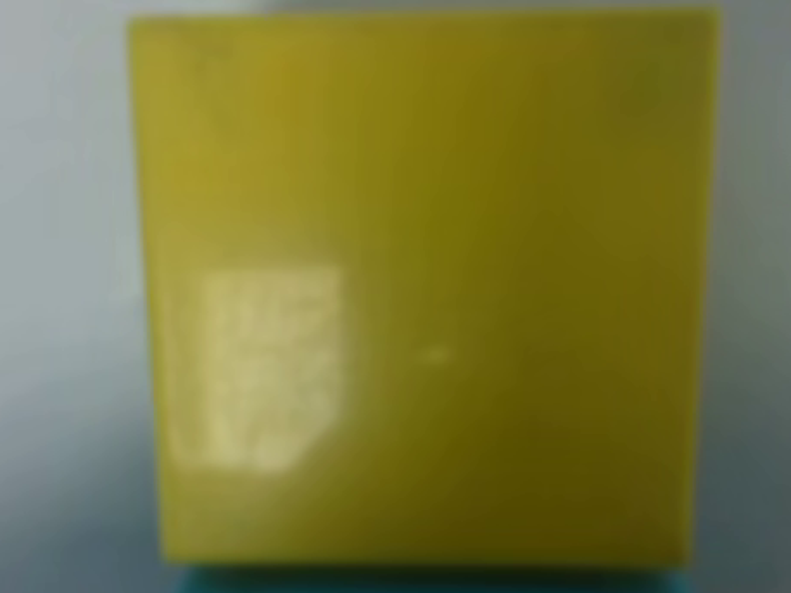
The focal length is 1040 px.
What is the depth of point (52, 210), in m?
0.108
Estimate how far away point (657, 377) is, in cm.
8.2
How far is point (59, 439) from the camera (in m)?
0.113
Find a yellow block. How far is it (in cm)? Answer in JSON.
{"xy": [427, 222], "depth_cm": 8.1}
